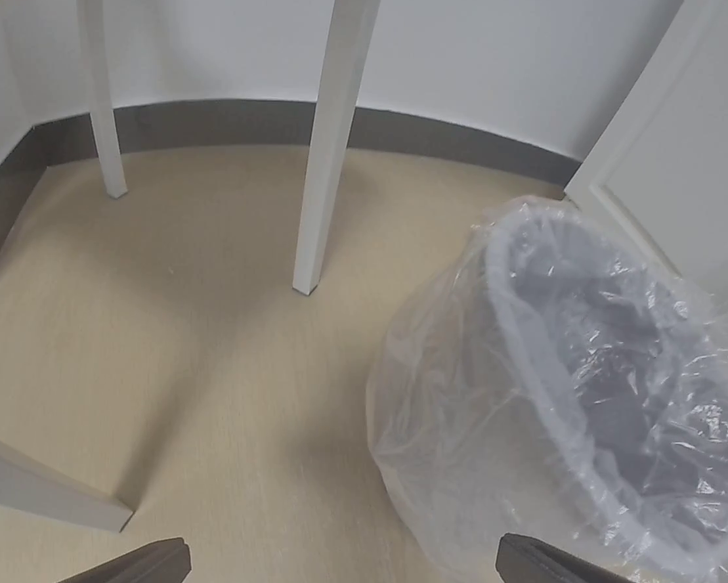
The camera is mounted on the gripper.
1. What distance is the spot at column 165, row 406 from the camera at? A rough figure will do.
29 centimeters
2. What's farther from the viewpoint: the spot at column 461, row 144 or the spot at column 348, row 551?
the spot at column 461, row 144
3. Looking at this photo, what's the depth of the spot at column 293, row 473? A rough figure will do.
28 centimeters
